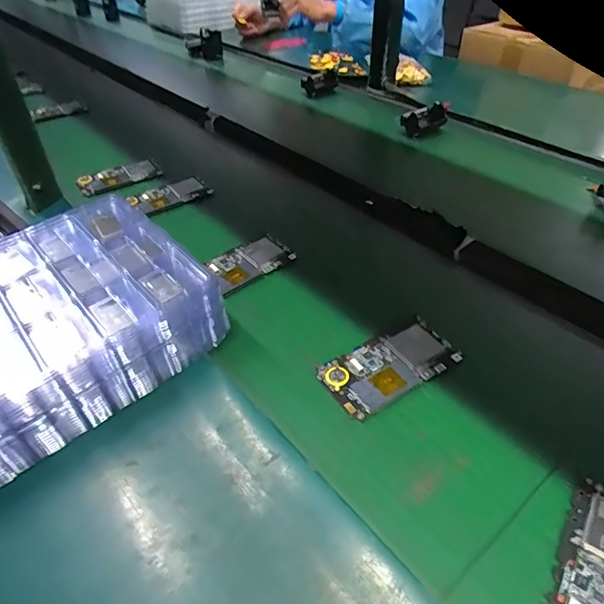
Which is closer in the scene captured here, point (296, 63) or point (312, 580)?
point (312, 580)

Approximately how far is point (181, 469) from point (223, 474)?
3.6 cm

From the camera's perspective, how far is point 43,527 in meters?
0.32

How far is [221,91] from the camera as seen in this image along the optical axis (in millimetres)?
1320

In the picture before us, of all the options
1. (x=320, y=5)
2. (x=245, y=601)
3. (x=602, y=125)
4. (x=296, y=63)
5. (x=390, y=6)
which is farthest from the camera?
(x=296, y=63)

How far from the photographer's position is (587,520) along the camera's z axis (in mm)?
311

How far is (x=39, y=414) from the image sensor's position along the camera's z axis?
0.34 meters

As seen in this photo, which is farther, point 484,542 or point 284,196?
point 284,196

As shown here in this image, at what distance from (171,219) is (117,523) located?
43.8 centimetres

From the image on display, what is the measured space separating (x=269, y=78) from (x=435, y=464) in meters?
1.33

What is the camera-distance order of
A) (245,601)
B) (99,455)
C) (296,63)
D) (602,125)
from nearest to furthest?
(245,601)
(99,455)
(602,125)
(296,63)

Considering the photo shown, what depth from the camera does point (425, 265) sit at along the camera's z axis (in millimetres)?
580

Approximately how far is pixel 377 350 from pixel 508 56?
1.03m

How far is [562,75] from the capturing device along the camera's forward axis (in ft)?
3.41

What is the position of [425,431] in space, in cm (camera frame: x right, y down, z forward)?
(9.8, 10.2, 36.0)

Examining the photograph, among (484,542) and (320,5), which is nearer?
(484,542)

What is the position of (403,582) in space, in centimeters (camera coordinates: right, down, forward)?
(6.3, 17.4, 28.3)

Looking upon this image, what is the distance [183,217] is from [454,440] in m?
0.49

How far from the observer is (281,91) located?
145.4 cm

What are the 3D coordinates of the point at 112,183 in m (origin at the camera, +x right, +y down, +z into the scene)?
(-0.290, -0.181, 0.700)

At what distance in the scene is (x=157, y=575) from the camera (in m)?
0.29

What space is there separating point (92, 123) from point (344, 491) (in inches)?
36.61

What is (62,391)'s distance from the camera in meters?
0.34
